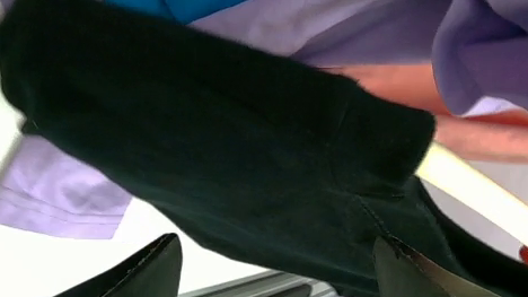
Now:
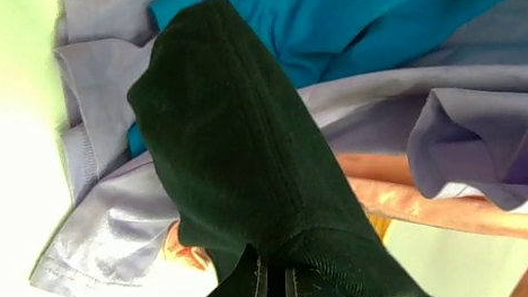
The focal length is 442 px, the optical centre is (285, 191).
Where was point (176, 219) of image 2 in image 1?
hidden
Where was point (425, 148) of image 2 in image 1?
[455, 51]
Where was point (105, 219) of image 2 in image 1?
hidden
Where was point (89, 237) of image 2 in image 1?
[53, 163]
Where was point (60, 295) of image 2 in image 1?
[24, 229]
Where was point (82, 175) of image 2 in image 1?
hidden
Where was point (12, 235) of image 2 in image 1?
out of view
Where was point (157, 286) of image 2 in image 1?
[142, 214]
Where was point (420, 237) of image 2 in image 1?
hidden
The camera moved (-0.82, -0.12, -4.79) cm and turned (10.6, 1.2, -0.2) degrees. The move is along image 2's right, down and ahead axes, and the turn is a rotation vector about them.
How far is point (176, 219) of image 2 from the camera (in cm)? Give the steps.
Same point in image 1: hidden, so can't triangulate
Estimated depth ≈ 33.3 cm
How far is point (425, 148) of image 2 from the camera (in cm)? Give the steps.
Same point in image 1: (455, 51)
Lens distortion: small
Corrected for the turn = (455, 51) rotated by (-10.6, -1.2, 0.2) degrees = (438, 138)
Disparity in x = 438 − 425 = 13 px
Pixels from centre = 438 − 285 = 153 px
Depth = (focal length × move right − pixels from centre × move ahead) / disparity = (442 × (-0.82) − 153 × (-4.79)) / 13 = (-362.44 − (-732.87)) / 13 = 370.43 / 13 = 28.5 cm
